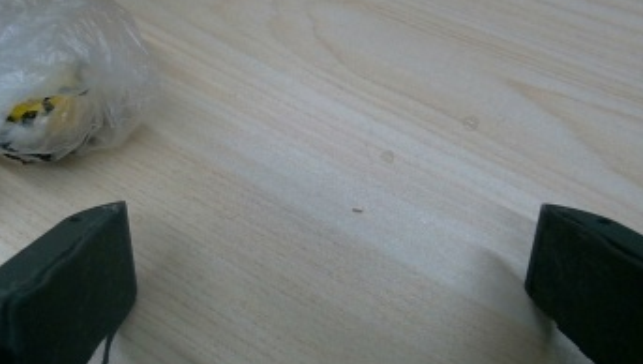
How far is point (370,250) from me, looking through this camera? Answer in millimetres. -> 102
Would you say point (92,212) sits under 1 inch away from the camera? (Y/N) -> N
